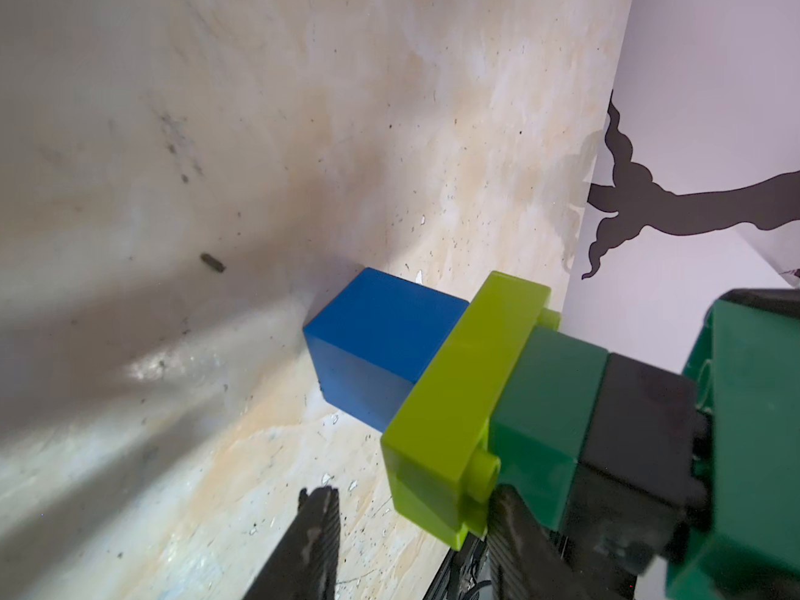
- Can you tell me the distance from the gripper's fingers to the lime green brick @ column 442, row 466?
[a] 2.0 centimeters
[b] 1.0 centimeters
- [a]
